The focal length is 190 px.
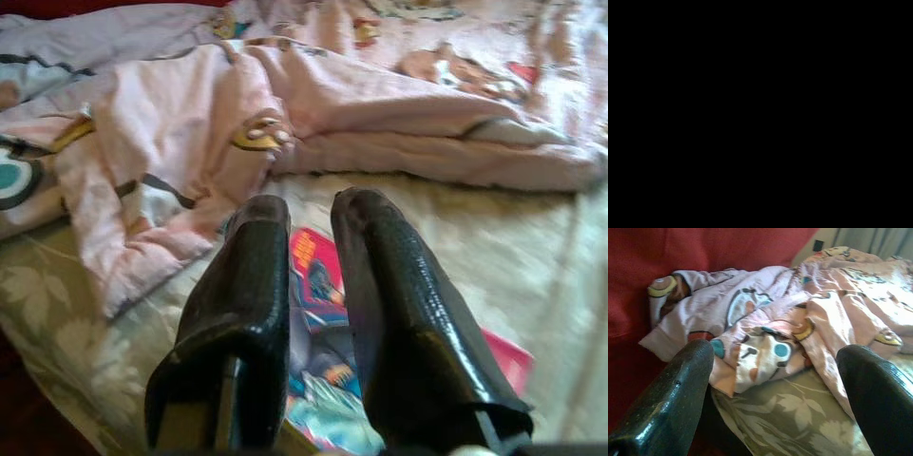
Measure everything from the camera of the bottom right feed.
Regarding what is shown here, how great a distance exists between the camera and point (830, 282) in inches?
28.45

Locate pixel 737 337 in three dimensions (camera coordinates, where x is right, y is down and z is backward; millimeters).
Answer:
(-46, -10, -380)

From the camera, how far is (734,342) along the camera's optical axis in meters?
0.37

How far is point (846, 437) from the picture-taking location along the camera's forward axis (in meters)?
0.32

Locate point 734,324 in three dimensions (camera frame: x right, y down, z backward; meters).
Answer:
(-0.056, -0.038, -0.409)

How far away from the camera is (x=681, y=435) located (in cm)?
6.5

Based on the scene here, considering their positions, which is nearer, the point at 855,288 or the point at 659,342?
the point at 659,342

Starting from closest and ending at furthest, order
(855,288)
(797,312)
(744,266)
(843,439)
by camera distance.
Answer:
(843,439), (797,312), (744,266), (855,288)

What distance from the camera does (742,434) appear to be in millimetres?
440

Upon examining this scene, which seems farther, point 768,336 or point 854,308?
point 854,308

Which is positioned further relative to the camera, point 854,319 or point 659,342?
point 854,319

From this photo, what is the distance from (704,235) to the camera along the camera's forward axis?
15.07 inches

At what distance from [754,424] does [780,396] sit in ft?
0.32

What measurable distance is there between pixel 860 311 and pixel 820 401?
0.25 metres

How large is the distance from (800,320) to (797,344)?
0.254 feet

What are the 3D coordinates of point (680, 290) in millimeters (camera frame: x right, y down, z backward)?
(-168, -108, -399)

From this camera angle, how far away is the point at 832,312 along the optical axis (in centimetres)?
42.5

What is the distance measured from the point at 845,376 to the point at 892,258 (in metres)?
1.36

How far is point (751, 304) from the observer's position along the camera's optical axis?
45.2cm

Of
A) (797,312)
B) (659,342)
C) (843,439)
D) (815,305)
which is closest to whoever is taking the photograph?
(843,439)

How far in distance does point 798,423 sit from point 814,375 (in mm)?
93

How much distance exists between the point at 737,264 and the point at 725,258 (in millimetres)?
60

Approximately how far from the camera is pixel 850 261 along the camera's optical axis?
102.7 centimetres
